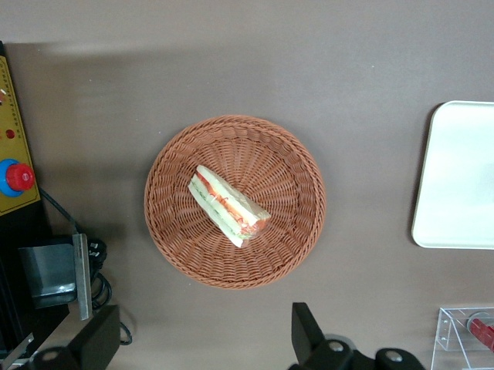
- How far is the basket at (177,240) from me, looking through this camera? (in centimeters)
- 52.4 cm.
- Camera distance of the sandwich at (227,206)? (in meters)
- 0.441 m.
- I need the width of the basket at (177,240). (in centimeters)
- 29.2 cm.
